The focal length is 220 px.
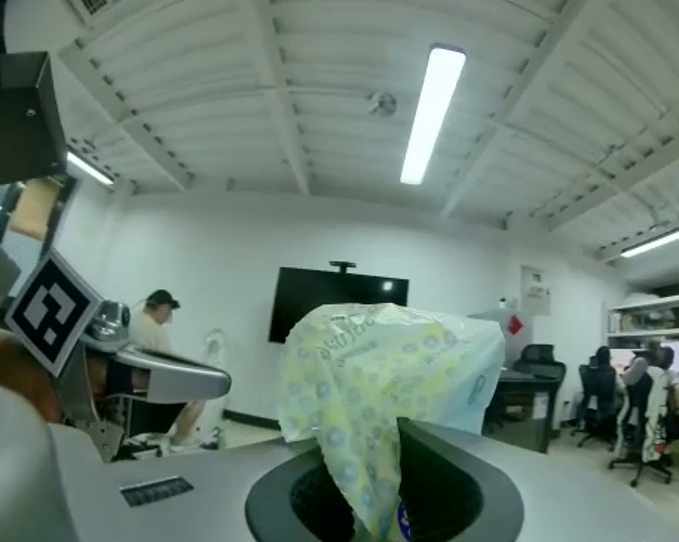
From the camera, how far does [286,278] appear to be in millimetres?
3222

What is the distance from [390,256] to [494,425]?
11.057 ft

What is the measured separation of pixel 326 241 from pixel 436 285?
2164 millimetres

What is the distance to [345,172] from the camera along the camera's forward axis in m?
3.986

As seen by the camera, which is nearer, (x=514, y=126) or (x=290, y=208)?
(x=514, y=126)

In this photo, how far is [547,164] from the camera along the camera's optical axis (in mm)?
2535

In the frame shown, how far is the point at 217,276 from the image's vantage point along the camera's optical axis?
3.999 meters

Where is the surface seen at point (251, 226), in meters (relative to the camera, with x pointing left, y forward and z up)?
(1.686, 4.316, 0.867)

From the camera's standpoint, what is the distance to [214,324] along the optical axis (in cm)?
371.0

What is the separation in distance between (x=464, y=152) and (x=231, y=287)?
4400 mm

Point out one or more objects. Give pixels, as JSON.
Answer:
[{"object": "bag", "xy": [379, 369]}]

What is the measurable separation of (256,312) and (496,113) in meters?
4.510

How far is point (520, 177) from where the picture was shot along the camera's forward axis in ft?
9.880

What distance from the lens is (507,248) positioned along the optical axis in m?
3.969

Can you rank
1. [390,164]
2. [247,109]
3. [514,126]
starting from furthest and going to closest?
[390,164] > [247,109] > [514,126]

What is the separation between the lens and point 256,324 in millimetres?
3684

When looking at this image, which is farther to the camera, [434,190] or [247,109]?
[434,190]

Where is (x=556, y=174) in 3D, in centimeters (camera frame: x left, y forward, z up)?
(-351.4, 262.4, 180.0)
